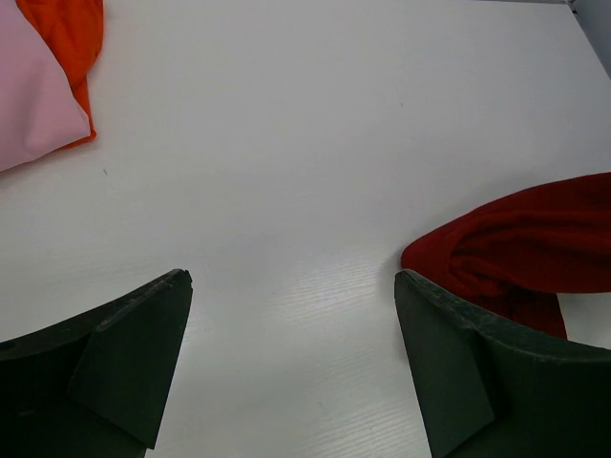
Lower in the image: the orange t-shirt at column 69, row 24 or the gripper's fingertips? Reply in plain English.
In the image, the gripper's fingertips appear lower than the orange t-shirt at column 69, row 24.
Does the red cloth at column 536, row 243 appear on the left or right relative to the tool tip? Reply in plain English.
To bring the tool in line with the red cloth at column 536, row 243, nudge it right.
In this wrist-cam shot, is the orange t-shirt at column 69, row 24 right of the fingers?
No
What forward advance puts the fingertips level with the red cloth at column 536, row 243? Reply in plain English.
Projected onto the approach axis, the distance from the fingertips to the red cloth at column 536, row 243 comes to 162 mm.
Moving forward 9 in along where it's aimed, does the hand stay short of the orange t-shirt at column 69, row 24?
Yes
